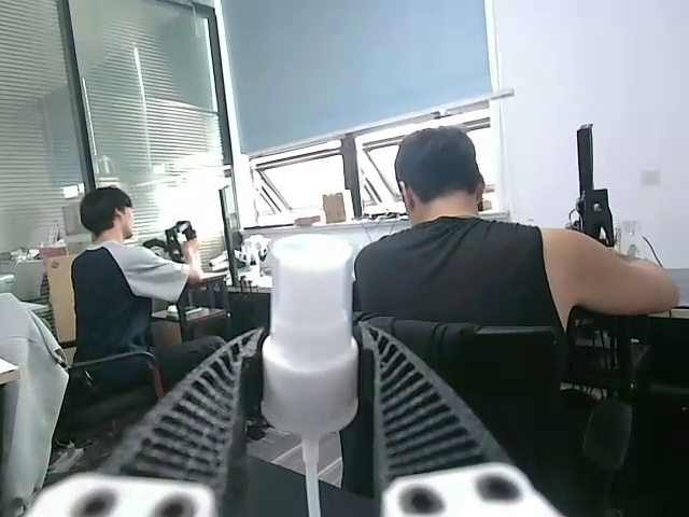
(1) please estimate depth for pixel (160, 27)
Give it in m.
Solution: around 3.161 meters
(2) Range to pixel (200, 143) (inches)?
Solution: around 130.9 inches
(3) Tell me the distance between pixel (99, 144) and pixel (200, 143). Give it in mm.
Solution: around 636 millimeters
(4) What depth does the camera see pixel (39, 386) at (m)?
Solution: around 1.410 meters
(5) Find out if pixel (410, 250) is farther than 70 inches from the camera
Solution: no
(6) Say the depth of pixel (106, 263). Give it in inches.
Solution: around 70.0 inches
